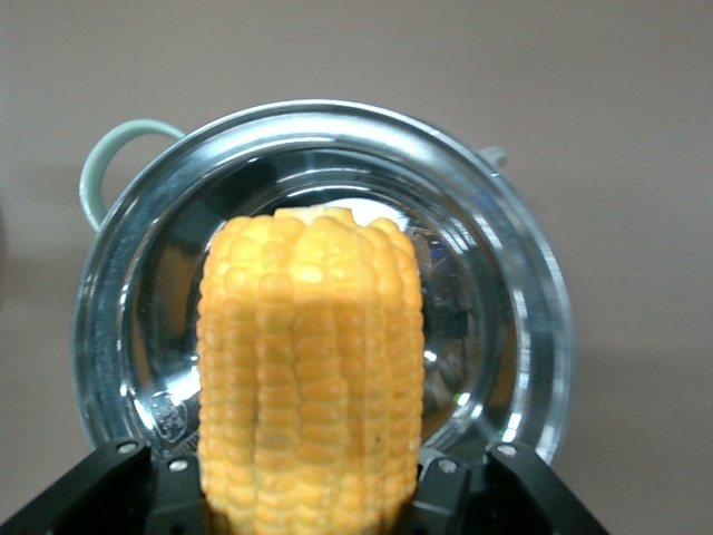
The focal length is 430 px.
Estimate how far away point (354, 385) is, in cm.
8.3
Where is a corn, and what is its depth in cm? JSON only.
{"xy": [310, 320], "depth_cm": 8.0}
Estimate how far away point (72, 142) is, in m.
0.36
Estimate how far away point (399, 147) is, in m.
0.20
